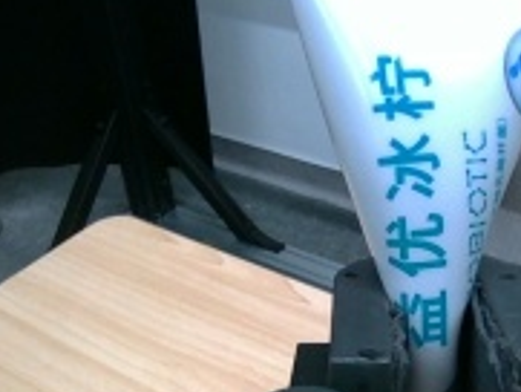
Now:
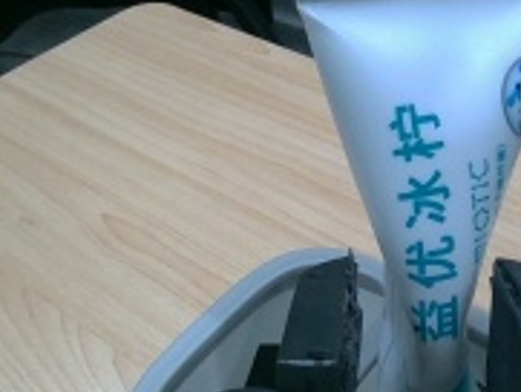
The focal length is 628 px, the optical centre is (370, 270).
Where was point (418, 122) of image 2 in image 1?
moved
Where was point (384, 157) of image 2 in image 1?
moved
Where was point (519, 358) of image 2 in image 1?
on the gripper
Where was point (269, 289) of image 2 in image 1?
out of view
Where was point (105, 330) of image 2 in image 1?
out of view
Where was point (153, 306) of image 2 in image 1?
out of view
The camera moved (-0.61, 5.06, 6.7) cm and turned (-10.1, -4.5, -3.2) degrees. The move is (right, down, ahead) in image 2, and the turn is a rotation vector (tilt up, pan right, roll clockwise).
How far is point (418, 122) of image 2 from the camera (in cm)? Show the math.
Same point in image 1: it moved, so can't triangulate
Estimated depth ≈ 7.9 cm
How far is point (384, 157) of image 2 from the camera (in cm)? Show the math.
Same point in image 1: it moved, so can't triangulate
Estimated depth ≈ 8.2 cm
